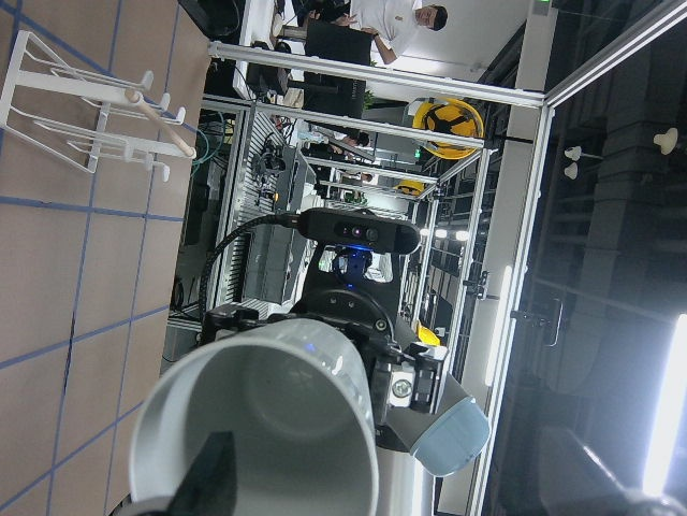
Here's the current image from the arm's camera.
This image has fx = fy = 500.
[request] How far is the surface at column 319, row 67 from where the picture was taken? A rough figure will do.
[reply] roughly 141 centimeters
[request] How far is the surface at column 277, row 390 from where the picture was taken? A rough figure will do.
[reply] roughly 21 centimeters
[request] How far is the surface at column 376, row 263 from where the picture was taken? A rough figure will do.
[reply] roughly 36 centimeters
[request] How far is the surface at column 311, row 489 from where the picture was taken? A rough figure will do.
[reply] roughly 19 centimeters
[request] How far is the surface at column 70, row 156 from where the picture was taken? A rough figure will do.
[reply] roughly 82 centimeters
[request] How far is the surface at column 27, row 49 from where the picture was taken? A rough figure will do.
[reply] roughly 69 centimeters
